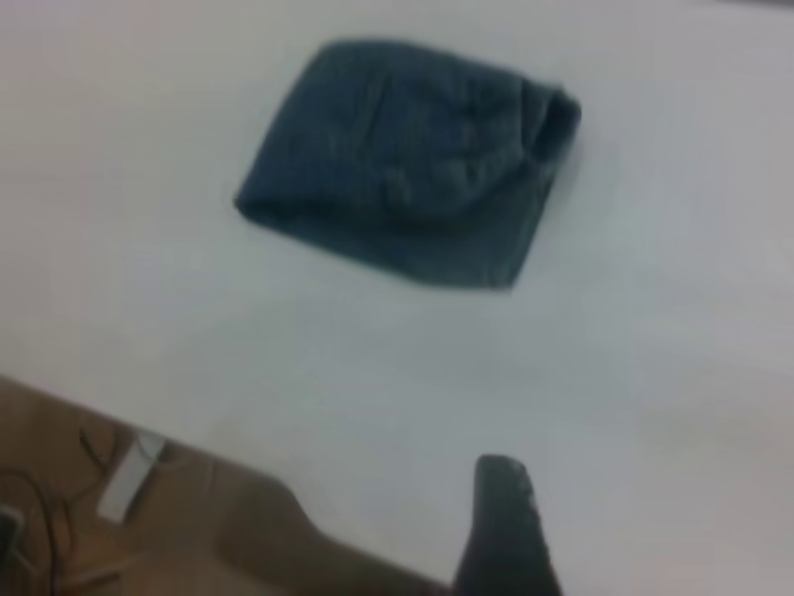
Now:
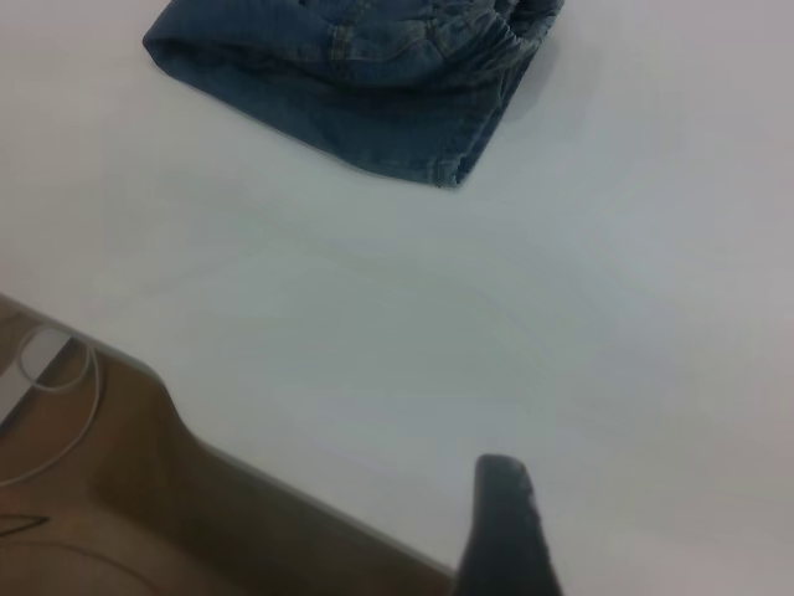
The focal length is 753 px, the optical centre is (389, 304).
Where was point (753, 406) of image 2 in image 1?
out of view
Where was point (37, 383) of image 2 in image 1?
[156, 460]
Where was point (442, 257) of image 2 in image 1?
[505, 352]
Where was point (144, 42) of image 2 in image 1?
[234, 203]
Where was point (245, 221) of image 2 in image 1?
[336, 342]
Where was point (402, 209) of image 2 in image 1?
[465, 312]
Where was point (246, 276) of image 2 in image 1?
[344, 390]
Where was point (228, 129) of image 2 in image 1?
[311, 262]
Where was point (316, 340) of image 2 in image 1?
[410, 439]
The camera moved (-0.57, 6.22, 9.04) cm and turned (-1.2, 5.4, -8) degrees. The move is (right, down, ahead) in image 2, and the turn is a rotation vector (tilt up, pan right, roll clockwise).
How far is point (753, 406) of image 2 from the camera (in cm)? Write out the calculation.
Match in image 1: out of view, so can't triangulate
Depth by eye ≈ 42.5 cm
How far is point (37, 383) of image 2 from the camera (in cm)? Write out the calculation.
Match in image 1: (156, 460)
Lens distortion: small
Without the rotation = (156, 460) rotated by (1.2, -5.4, 8) degrees = (58, 409)
Parallax in y = 409 − 383 = 26 px
Pixels from centre = 409 − 304 = 105 px
Depth = (focal length × move down − pixels from centre × move ahead) / parallax = (753 × 6.22 − 105 × 9.04) / 26 = (4683.66 − 949.2) / 26 = 3734.46 / 26 = 143.6 cm
